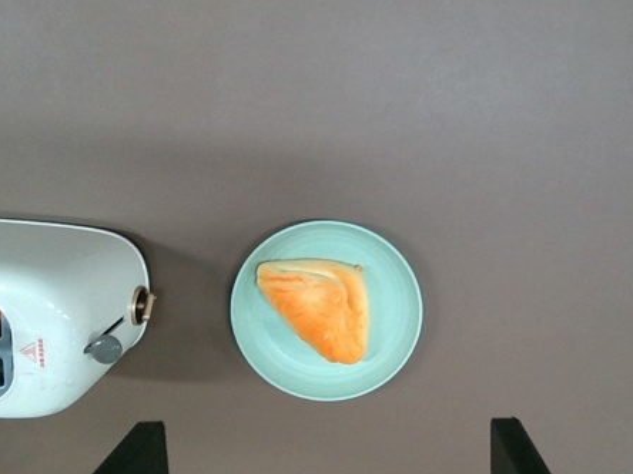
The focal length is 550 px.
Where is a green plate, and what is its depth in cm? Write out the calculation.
Position in the image: (389, 312)
Edges: (230, 311), (422, 311)
Apparent span = 422 - 230 = 192 px
Physical span ≈ 20.2 cm
Distance = focal length · physical span / apparent span = 550 · 20.2 / 192 = 57.9 cm
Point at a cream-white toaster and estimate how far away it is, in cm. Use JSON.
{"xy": [29, 296], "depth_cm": 42.2}
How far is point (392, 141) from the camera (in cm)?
56.0
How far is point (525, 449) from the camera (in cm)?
12.0
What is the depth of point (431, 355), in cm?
61.0
